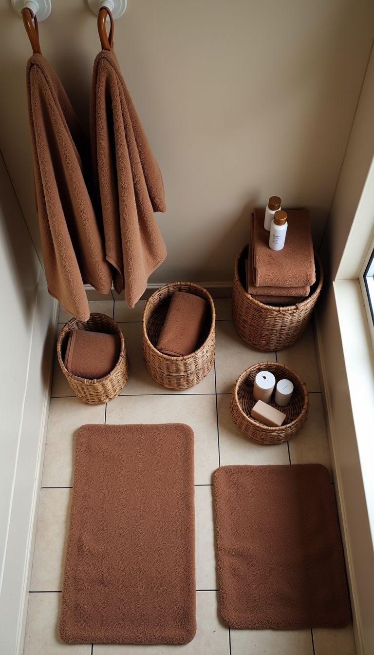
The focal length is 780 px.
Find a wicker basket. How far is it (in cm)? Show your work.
Position in the image: (184, 363)
Edges: (172, 283), (180, 388)
Apparent span = sqrt((180 - 172)^2 + (388 - 283)^2) = 105 px
True span: about 35.4 cm
Distance = focal length * true span / apparent span = 780 * 35.4 / 105 = 263.0 cm
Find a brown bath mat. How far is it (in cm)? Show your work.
Position in the image: (132, 537)
Edges: (124, 643), (138, 425)
Apparent span = sqrt((138 - 124)^2 + (643 - 425)^2) = 218 px
True span: about 69.5 cm
Distance = focal length * true span / apparent span = 780 * 69.5 / 218 = 248.7 cm
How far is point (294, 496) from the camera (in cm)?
254.0
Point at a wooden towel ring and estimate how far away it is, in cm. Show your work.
Position in the image: (31, 29)
Edges: (26, 7), (38, 53)
Apparent span = sqrt((38 - 26)^2 + (53 - 7)^2) = 48 px
True span: about 11.7 cm
Distance = focal length * true span / apparent span = 780 * 11.7 / 48 = 190.1 cm
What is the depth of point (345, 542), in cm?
243.5
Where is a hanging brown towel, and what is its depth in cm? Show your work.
Position in the image: (64, 193)
Edges: (42, 55), (83, 319)
Apparent span = sqrt((83 - 42)^2 + (319 - 55)^2) = 267 px
True span: about 73.0 cm
Distance = focal length * true span / apparent span = 780 * 73.0 / 267 = 213.3 cm
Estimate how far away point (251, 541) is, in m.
2.482
